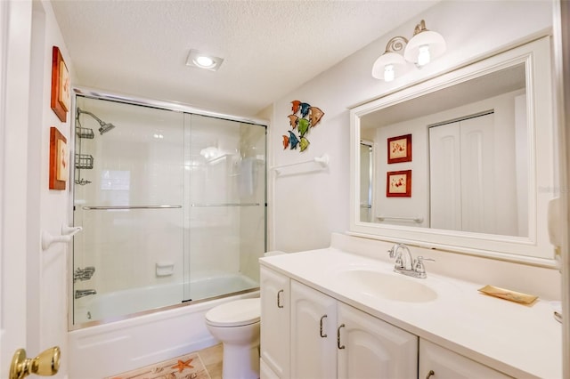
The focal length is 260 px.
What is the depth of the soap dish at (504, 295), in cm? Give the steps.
Opposite edges: (479, 288), (535, 302)
Physical span ≈ 20.9 cm
Apparent span = √((535 - 479)² + (302 - 288)²) = 58 px
Distance from the camera = focal length × physical span / apparent span = 260 × 20.9 / 58 = 93.7 cm
